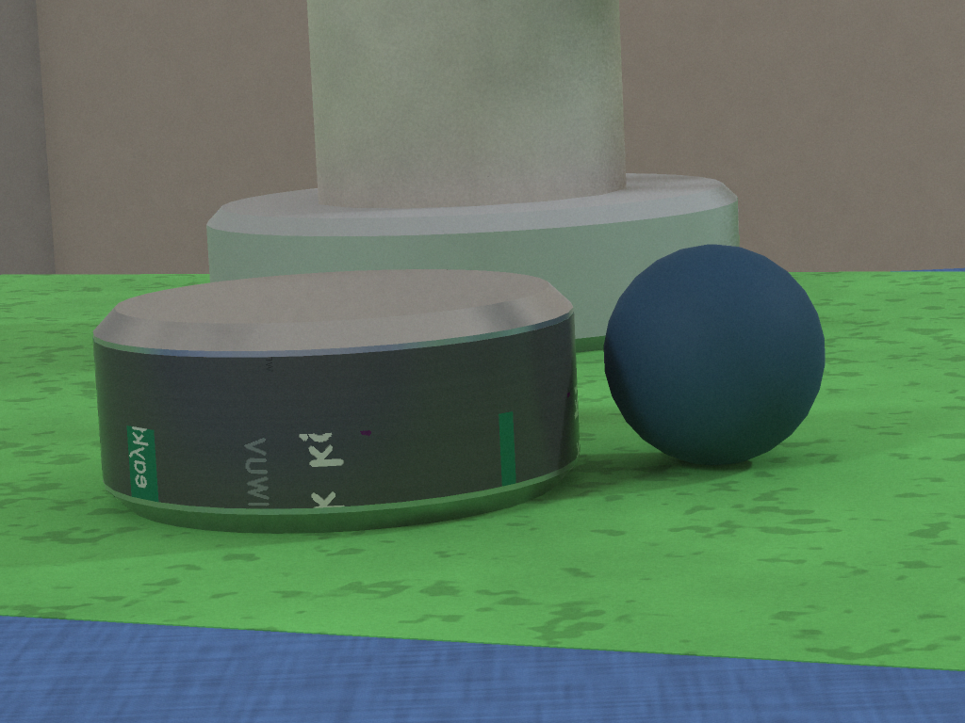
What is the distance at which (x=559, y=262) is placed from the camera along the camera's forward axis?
0.60 meters

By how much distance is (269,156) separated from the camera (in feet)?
14.94

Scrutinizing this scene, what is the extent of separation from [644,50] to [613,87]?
3452 millimetres

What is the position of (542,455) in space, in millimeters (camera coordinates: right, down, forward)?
(10, 16, 430)

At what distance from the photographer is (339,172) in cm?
64.5

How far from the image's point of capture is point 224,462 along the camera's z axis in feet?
1.36

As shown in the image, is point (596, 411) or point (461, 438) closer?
point (461, 438)

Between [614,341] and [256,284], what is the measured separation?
7.0 cm

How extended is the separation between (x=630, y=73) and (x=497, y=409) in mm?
3707

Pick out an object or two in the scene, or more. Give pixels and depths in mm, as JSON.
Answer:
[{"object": "can", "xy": [336, 399], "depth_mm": 410}]

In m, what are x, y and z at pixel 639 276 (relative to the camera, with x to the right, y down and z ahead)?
(0.028, -0.015, 0.455)

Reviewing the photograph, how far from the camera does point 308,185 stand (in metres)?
4.51

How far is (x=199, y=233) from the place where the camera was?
15.345ft

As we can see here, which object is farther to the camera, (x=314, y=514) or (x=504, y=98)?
(x=504, y=98)

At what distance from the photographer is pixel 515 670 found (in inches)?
12.86

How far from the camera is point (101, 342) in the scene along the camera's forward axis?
0.43 m

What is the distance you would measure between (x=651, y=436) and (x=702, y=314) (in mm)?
26
